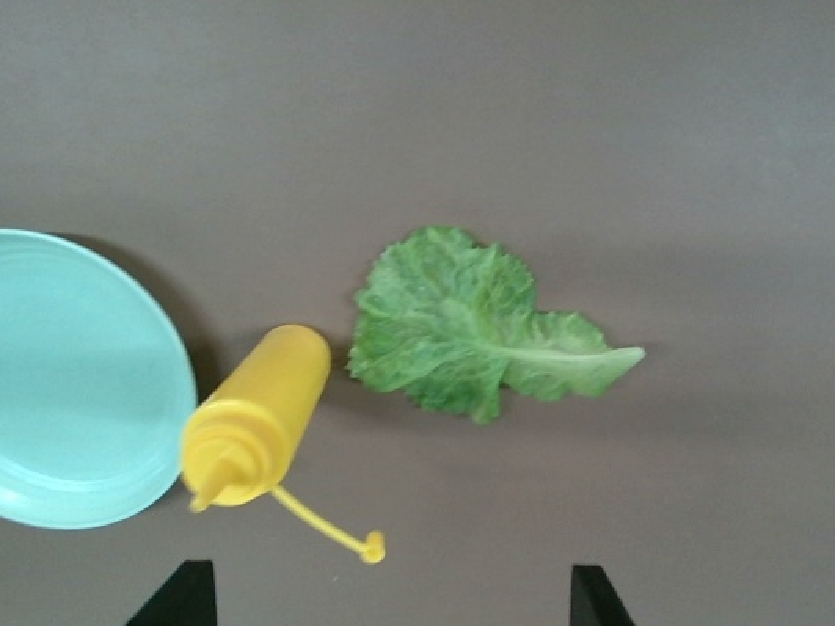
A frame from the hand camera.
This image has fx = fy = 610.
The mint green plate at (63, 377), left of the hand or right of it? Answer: Left
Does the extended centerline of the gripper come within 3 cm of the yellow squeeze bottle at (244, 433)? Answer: No
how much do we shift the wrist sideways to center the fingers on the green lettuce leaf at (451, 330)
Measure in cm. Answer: Right by 2.0 cm
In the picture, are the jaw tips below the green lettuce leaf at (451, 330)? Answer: Yes
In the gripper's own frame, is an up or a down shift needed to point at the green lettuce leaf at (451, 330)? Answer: Up
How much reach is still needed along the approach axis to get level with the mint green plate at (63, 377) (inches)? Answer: 9.2 in
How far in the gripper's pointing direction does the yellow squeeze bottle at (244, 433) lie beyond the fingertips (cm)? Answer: 9.0 cm
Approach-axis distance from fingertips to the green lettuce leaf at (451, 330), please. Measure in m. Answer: 0.213 m
